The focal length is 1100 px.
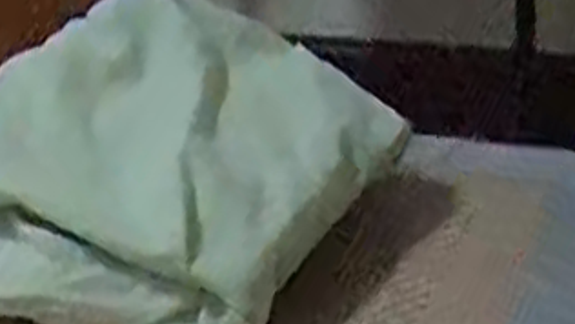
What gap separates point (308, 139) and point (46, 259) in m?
0.15

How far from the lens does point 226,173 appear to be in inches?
22.83

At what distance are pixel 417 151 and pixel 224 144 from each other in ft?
0.50

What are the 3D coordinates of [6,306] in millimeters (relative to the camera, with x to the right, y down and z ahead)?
(-146, 76, 585)

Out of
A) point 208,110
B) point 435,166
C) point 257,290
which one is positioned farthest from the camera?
point 435,166

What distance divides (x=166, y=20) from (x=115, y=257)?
0.493 ft

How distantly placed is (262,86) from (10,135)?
137 millimetres

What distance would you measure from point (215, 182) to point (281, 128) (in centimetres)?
5.4

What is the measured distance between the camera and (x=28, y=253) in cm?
57.0

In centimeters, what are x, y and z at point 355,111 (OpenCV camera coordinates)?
(4.0, -2.9, 64.2)

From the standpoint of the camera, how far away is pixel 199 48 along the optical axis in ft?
2.04

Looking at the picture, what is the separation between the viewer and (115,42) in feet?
2.06

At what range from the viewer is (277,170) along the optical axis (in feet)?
1.92

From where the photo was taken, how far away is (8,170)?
1.934 ft

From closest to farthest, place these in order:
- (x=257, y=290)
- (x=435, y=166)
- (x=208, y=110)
1. (x=257, y=290)
2. (x=208, y=110)
3. (x=435, y=166)

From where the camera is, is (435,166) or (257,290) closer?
(257,290)

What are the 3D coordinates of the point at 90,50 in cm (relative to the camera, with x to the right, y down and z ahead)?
(-10.9, -6.2, 62.9)

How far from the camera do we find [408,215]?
63.7cm

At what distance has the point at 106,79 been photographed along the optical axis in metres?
0.62

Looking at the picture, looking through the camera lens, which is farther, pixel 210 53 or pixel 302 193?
pixel 210 53

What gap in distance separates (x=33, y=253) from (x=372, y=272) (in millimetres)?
174

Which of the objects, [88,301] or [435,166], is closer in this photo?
[88,301]

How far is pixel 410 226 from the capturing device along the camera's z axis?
63.9cm
